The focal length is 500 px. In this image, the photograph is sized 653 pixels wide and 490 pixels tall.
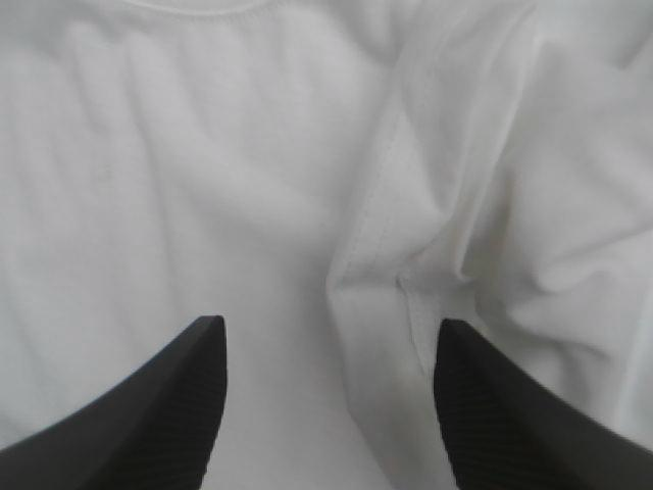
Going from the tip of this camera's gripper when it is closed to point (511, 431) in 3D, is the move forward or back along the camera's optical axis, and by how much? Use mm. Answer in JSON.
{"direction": "back", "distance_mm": 44}

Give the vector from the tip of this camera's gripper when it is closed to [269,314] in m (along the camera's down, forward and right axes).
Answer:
(0.000, 0.047, -0.020)

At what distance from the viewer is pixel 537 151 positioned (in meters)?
0.132

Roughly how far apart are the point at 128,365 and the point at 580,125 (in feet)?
0.570

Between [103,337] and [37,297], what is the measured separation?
34 millimetres

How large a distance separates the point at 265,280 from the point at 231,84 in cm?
6.5

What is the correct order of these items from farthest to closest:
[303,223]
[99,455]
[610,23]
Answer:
1. [303,223]
2. [610,23]
3. [99,455]

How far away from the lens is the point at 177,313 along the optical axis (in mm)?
182

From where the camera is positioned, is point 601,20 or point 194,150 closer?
point 601,20

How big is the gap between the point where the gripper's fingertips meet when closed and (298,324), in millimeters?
45

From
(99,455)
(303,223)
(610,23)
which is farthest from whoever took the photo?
(303,223)

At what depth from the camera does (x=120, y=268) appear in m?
0.189

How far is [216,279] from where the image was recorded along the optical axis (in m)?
0.174

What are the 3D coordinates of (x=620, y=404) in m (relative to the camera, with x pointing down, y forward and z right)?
(0.048, 0.132, 0.077)

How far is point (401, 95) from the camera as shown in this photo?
14.1 cm

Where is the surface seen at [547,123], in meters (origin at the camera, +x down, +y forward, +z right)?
(-0.025, 0.132, 0.058)

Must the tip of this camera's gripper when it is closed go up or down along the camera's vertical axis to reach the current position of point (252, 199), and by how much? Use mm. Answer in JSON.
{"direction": "up", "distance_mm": 39}

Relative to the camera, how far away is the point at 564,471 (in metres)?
0.064

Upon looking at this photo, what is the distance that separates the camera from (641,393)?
131 millimetres

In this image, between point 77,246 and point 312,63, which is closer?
point 312,63

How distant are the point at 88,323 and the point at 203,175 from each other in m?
0.082

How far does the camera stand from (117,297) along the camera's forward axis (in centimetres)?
19.2

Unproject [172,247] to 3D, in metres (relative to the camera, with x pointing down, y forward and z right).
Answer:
(0.009, 0.178, -0.054)

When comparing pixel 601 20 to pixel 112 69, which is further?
pixel 112 69

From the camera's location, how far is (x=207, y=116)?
16.7 centimetres

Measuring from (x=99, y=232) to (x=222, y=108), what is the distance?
7.0cm
